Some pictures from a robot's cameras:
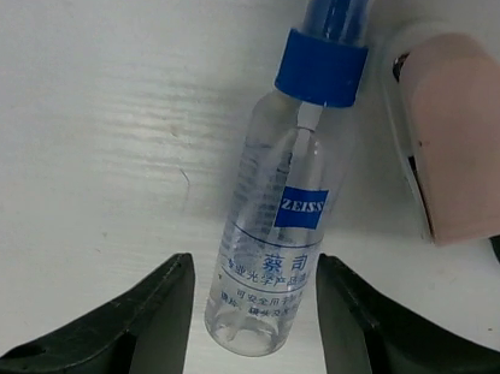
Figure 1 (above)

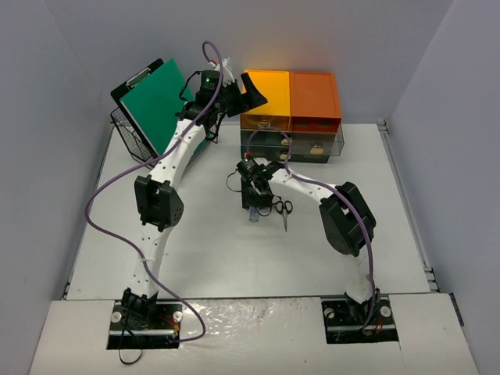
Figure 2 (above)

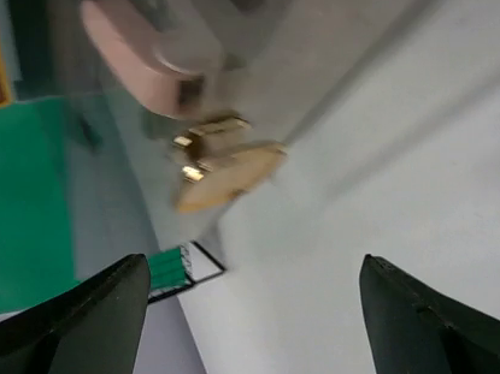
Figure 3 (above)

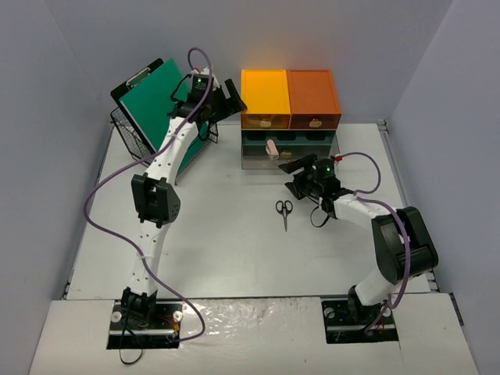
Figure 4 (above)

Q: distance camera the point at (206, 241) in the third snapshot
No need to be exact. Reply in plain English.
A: Around 568 millimetres.
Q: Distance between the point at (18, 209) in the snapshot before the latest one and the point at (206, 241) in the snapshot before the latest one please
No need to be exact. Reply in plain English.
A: It's about 208 millimetres.
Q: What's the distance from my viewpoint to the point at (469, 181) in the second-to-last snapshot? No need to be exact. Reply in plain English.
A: That's 209 millimetres.
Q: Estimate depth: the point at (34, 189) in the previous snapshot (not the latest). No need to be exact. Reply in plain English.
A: 499 millimetres or so.
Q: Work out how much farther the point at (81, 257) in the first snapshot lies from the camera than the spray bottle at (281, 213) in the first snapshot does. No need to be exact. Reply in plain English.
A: That's about 49 millimetres.
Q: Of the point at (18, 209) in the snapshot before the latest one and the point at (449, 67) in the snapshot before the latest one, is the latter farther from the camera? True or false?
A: False
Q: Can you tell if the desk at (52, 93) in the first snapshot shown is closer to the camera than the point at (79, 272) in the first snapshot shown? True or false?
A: True
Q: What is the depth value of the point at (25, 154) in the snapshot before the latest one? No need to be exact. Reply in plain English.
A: It's roughly 504 millimetres from the lens.
